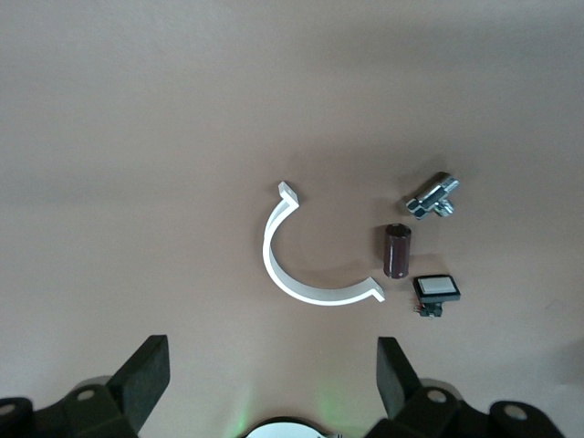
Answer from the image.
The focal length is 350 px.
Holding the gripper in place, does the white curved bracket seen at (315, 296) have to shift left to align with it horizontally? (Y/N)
Y

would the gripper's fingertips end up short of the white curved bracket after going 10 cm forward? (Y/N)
Y

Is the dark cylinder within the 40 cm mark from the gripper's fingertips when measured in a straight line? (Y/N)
Y

